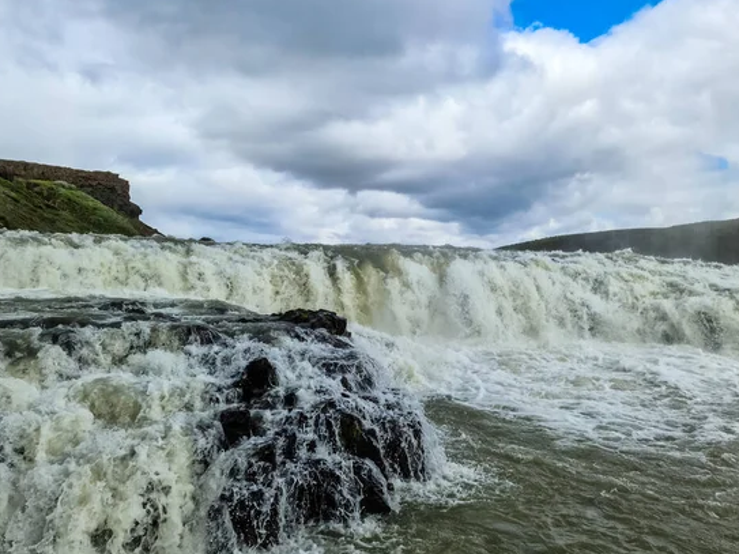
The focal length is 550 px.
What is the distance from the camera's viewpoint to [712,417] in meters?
10.6

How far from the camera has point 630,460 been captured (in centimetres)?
800

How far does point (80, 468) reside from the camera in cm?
537

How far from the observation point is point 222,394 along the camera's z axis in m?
7.14

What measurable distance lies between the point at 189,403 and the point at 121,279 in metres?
11.2

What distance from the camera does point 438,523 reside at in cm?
599

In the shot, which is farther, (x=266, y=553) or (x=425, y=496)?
(x=425, y=496)

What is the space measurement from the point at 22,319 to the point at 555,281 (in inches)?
763

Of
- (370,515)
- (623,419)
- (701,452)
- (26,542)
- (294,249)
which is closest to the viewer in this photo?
(26,542)

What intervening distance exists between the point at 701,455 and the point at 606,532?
3.55 m

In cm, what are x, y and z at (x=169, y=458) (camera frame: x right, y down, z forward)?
(-216, 195, 595)

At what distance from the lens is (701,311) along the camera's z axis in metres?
21.2

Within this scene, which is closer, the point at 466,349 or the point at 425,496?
the point at 425,496

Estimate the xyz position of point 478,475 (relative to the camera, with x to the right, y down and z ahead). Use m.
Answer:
(1.43, 2.62, 7.30)

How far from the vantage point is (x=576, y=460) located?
7.92 metres

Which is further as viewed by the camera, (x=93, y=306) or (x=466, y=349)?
(x=466, y=349)

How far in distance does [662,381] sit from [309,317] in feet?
30.3

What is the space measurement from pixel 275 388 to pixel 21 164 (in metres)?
77.4

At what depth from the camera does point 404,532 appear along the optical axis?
19.0 feet

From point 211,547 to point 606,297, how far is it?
68.6 ft

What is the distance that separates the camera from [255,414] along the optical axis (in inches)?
266

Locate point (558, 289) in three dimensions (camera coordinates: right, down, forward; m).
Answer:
(7.68, 0.50, 22.53)

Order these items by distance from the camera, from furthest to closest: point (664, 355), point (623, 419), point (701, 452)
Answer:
point (664, 355)
point (623, 419)
point (701, 452)
